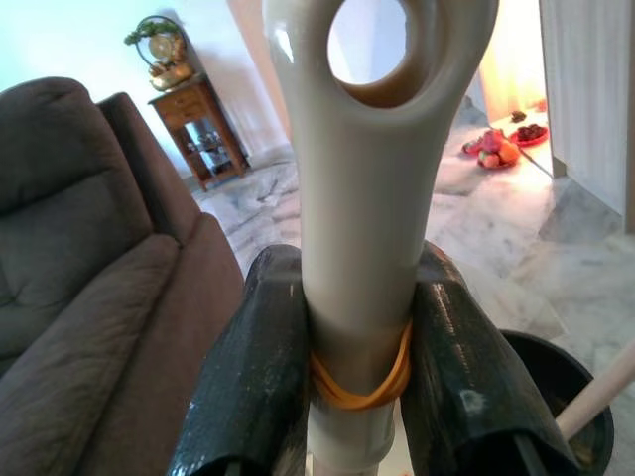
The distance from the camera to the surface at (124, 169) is 94.2cm.
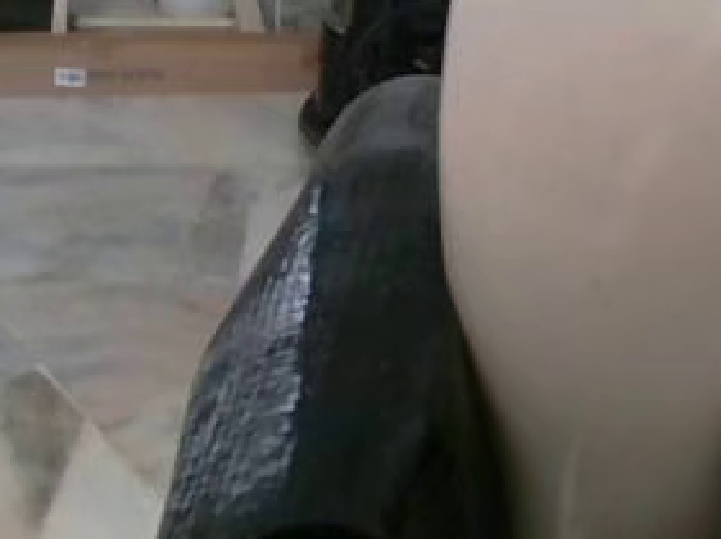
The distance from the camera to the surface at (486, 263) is 6.2cm.
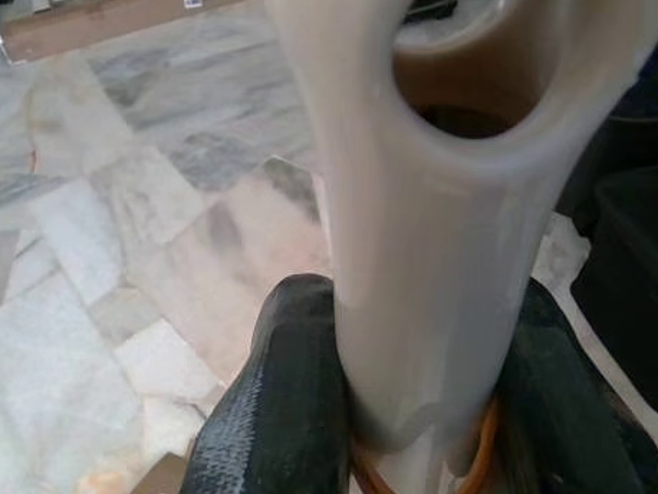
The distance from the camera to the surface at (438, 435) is 7.0cm.
